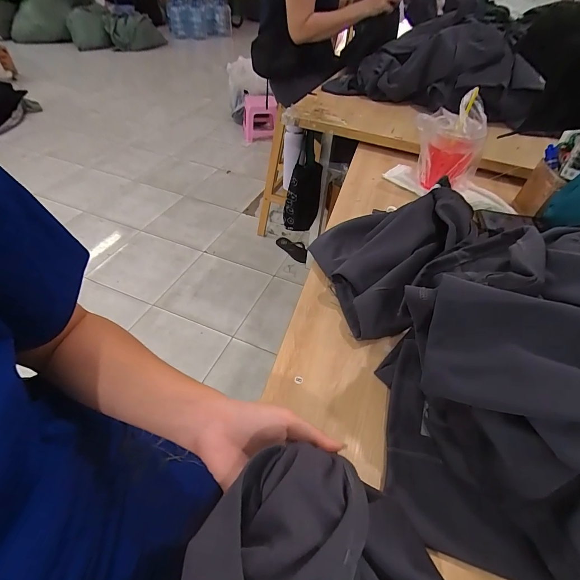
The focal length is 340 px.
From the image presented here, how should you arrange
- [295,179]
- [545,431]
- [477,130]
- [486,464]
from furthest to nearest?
1. [295,179]
2. [477,130]
3. [486,464]
4. [545,431]

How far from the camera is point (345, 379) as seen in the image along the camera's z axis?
1.502 feet

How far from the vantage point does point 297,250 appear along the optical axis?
1.785 meters

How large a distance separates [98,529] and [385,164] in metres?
0.909

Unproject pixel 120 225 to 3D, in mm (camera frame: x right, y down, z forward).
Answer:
(-969, -369, 1923)

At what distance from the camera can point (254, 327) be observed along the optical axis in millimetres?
1447

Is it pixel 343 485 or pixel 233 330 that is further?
pixel 233 330

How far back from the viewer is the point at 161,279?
5.294ft

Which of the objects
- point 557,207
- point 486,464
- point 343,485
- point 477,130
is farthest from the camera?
point 477,130

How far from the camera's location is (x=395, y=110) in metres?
1.057

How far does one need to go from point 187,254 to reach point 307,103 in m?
1.000

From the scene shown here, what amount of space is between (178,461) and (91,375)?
0.500 feet

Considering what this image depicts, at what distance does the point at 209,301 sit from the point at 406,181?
1004 mm

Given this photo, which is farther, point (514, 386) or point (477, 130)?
point (477, 130)

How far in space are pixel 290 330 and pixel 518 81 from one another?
40.14 inches

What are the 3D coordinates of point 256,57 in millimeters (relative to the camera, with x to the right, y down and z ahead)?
(-125, -875, 1268)

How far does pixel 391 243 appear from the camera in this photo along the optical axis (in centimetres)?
56.4

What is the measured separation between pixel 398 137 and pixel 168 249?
1.268m

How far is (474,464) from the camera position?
0.341 m

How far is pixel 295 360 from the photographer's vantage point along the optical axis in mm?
470

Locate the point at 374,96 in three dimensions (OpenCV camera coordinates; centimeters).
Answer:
(27.5, -62.8, 109.4)

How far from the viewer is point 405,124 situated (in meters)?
0.948

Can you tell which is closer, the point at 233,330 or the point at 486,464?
the point at 486,464
